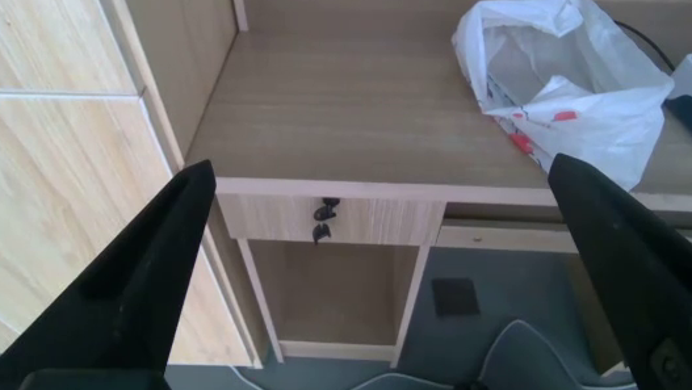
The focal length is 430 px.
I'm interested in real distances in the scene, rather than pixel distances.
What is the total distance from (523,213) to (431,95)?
20.4 centimetres

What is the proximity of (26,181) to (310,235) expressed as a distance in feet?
1.18

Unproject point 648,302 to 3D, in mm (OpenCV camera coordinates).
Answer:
(60, 21, 86)

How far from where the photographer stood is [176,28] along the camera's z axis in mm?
475

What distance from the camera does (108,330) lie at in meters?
0.07

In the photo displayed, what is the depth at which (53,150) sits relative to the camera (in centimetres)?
47.4

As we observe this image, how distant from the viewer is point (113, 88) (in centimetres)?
41.1

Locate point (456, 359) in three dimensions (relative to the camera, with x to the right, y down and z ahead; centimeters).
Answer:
(27.3, 40.7, 106.8)

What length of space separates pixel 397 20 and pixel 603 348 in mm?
903

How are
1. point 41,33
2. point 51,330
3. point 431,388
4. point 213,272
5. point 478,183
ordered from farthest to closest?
point 431,388
point 213,272
point 478,183
point 41,33
point 51,330

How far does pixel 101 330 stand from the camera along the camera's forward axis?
7.3cm

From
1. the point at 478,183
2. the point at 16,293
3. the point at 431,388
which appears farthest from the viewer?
the point at 431,388

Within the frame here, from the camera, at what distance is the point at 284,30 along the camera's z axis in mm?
712

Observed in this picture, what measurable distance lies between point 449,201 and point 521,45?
1.064 feet

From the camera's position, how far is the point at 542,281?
119.3 cm

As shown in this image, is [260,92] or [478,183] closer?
[478,183]

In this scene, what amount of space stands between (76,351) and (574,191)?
0.388 feet

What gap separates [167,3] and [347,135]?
0.25m

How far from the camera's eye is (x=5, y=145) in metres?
0.47

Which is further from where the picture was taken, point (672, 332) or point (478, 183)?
point (478, 183)

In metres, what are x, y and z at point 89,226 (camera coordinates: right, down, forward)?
(-0.349, 0.044, 0.580)

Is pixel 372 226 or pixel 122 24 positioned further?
pixel 372 226

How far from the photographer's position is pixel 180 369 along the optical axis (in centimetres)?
104.0
